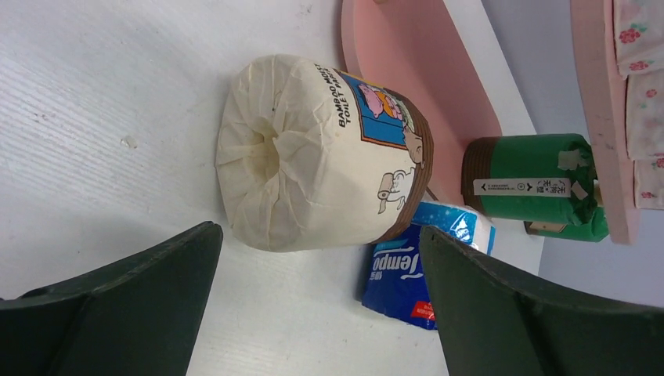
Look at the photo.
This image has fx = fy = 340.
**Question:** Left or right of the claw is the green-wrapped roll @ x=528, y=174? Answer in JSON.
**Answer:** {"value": "right"}

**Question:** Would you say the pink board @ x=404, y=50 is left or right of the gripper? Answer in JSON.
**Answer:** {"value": "right"}

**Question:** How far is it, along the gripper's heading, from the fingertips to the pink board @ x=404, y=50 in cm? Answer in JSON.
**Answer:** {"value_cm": 24.1}

